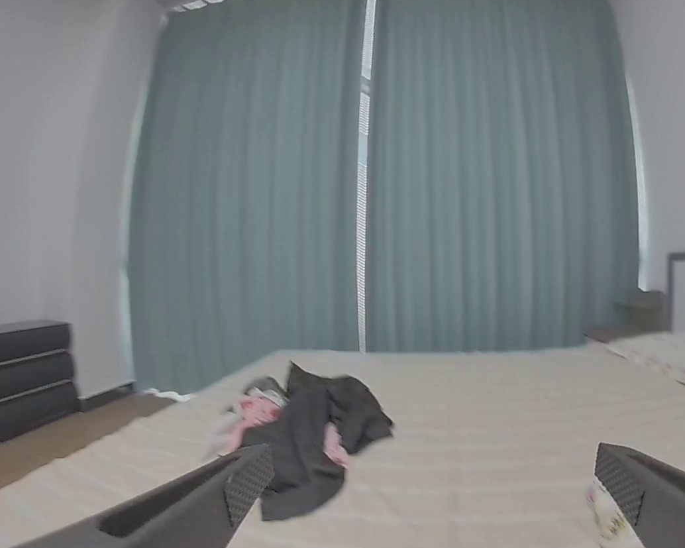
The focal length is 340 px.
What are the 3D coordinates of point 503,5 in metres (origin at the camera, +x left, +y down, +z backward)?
(-0.914, -1.744, -1.687)

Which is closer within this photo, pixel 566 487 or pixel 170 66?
pixel 566 487

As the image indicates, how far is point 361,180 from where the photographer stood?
6.235 feet

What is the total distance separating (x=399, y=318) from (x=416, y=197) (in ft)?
2.20

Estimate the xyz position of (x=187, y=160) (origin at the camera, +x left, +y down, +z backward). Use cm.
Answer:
(104.5, -73.9, -221.8)

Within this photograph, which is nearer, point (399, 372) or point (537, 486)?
point (537, 486)

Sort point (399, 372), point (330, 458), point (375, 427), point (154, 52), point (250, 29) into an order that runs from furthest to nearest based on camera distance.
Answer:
1. point (154, 52)
2. point (250, 29)
3. point (399, 372)
4. point (375, 427)
5. point (330, 458)

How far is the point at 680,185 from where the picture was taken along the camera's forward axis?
1.10 m

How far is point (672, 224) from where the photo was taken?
1.19 metres

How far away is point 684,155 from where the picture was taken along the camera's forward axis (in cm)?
105.8

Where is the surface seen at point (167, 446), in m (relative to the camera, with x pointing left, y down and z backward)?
(0.407, 0.374, -0.710)

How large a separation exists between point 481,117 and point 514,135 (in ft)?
0.69

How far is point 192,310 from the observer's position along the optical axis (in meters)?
2.18

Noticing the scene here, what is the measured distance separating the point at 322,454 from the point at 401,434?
22.5 centimetres

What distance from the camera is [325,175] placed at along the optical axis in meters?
1.95

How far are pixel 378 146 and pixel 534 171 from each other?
0.89m

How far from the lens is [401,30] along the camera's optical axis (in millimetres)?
1857

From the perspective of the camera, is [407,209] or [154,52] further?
[154,52]

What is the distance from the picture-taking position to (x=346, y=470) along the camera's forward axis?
603mm

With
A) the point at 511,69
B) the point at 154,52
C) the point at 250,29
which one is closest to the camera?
the point at 511,69

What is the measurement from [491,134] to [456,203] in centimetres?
45.8

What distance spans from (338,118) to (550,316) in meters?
1.66

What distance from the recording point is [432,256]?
71.08 inches
